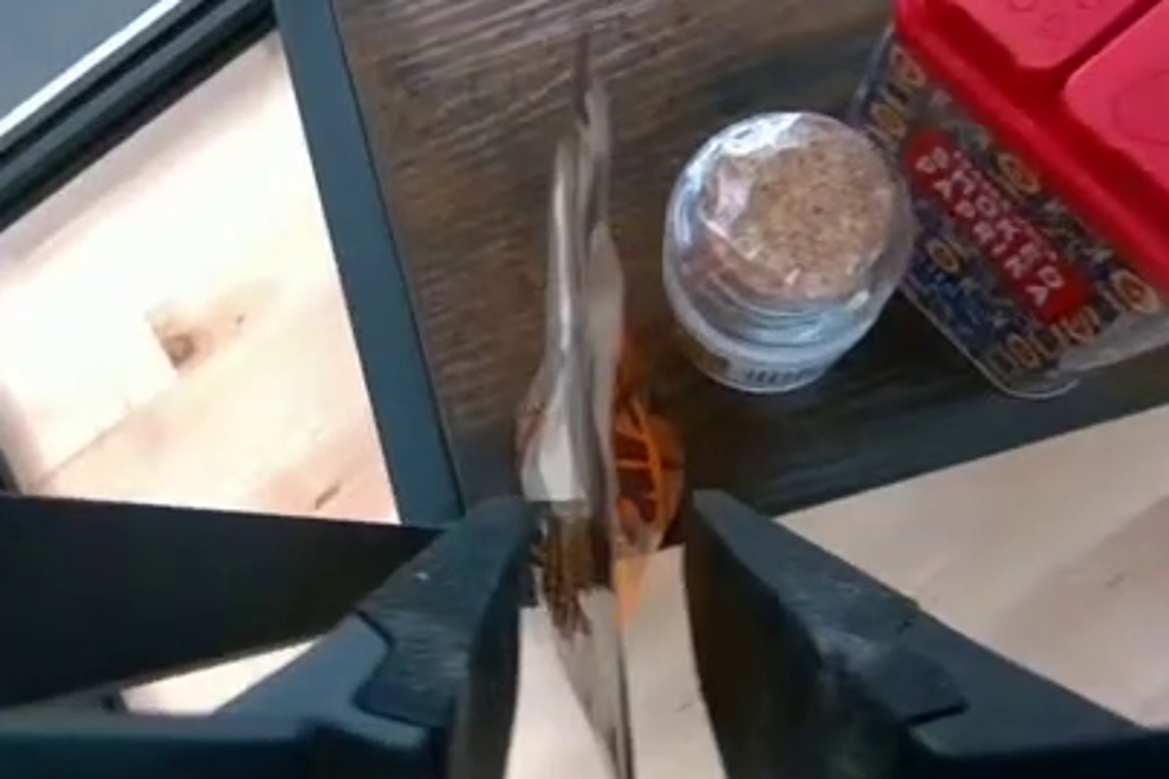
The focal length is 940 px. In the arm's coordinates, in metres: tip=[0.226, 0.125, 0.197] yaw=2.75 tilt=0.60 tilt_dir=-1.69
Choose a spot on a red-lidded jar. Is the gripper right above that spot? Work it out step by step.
Red-lidded jar: at (1153, 94)
Where the gripper would land: (654, 574)
Gap right in the picture ≈ 0.071 m
Gap up in the picture ≈ 0.054 m
Picture right, in the arm's axes = (cos(yaw), sin(yaw)) = (cos(2.75), sin(2.75)) = (-0.924, 0.382)
Picture up, in the arm's axes = (-sin(yaw), cos(yaw)) = (-0.382, -0.924)
Move = gap right × picture right + gap up × picture up = 0.071 × (-0.924, 0.382) + 0.054 × (-0.382, -0.924) = (-0.086, -0.023) m
Goal = tip + move = (0.226, 0.125) + (-0.086, -0.023) = (0.140, 0.102) m
Length of the move = √((-0.086)² + (-0.023)²) = 0.089 m
Lined up (within 0.02 m)? 0.089 ≥ 0.02, so no
